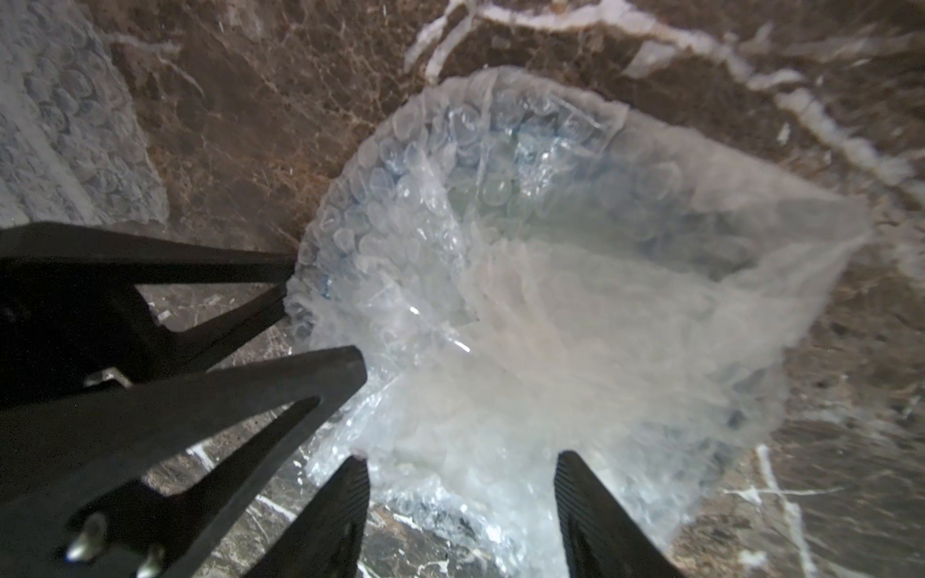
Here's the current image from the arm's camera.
[INFO] tool-frame planar gripper move to the bubble wrap near [78, 175]: left: 19 cm and up: 6 cm
[INFO] jaw tips to the bubble wrap near [78, 175] forward along the gripper's pointing direction: 10 cm
